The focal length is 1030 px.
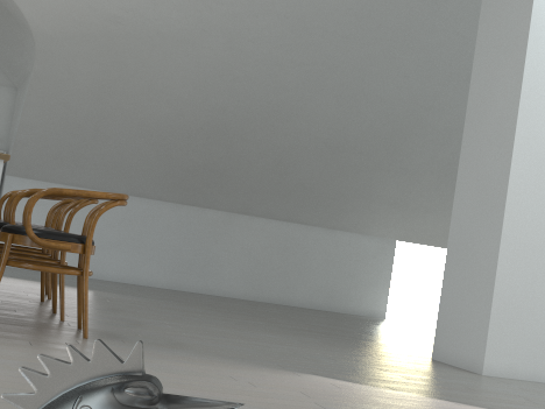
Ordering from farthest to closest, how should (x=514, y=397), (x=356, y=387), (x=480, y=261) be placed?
(x=480, y=261), (x=514, y=397), (x=356, y=387)

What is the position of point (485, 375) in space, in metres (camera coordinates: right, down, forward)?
(1.32, 1.06, 6.42)

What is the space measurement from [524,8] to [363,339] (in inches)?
111

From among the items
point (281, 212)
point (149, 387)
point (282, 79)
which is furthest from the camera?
point (281, 212)

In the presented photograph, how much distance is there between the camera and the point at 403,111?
10.1 metres

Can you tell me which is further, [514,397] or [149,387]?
[514,397]

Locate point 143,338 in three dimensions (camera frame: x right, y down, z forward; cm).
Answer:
(-68, 71, 551)

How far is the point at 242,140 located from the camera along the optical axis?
10273 millimetres

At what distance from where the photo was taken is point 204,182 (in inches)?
424

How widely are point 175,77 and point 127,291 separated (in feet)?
6.58

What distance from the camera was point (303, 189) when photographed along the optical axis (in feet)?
36.0

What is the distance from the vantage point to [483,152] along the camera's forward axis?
6.85 meters

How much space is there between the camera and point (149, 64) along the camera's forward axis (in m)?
9.36

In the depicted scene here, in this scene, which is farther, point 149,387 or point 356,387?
point 356,387

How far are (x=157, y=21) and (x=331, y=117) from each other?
2.06 meters

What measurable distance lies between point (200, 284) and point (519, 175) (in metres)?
5.27

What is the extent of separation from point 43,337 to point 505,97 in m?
3.42

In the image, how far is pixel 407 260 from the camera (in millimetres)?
25079

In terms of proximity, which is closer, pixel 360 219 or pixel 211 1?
pixel 211 1

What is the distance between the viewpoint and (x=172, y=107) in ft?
32.3

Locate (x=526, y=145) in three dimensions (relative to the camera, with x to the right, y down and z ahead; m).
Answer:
(1.62, -0.38, 6.52)

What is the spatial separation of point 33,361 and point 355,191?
730 centimetres

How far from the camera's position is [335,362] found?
5.78 meters
